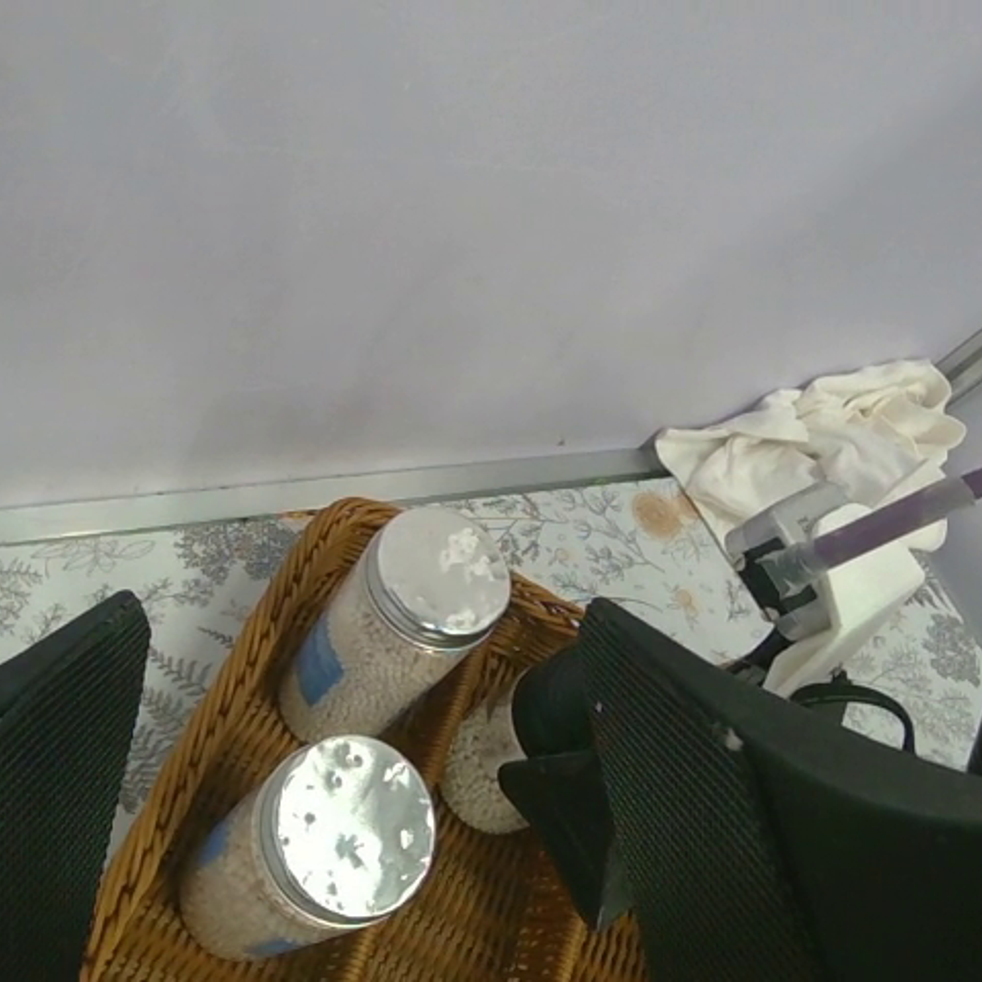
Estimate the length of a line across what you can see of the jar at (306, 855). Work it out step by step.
Physical span ≈ 5.5 cm
Edges: (250, 795), (371, 923)
Span in the image = sqrt((371 - 250)^2 + (923 - 795)^2) = 176 px
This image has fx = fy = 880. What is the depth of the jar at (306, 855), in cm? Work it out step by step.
Distance = focal length * physical span / span in the image = 880 * 5.5 / 176 = 27.5 cm
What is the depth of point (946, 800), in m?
0.07
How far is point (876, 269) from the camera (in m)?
0.56
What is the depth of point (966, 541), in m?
0.76
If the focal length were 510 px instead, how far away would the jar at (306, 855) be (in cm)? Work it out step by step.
Distance = focal length * physical span / span in the image = 510 * 5.5 / 176 = 15.9 cm
